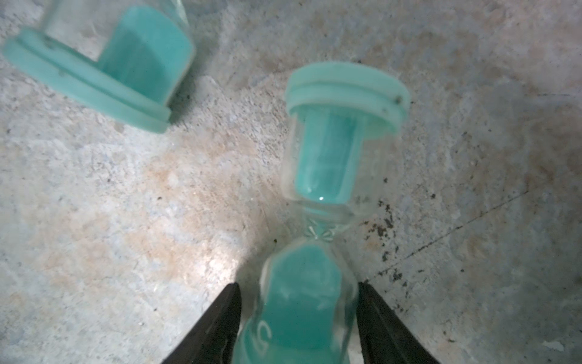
**Question:** What's the length of the vector from point column 494, row 254 to point column 493, row 159, in m?
**Answer:** 0.044

**Question:** What's the length of the vector from point column 55, row 128 to point column 184, row 162, in m?
**Answer:** 0.061

**Question:** What's the length of the vector from point column 218, row 81 to point column 209, row 164, in m?
**Answer:** 0.036

**Question:** Looking at this photo, what's the depth of point column 209, row 164, in m?
**Answer:** 0.096

**Question:** Depth reading at point column 55, row 128, in m?
**Answer:** 0.094

**Question:** does point column 184, row 162 sit further than 0.04 metres away from the lens
**Answer:** yes

**Question:** For this image, is point column 494, row 254 less than 0.15 metres away from the camera?
**Answer:** yes

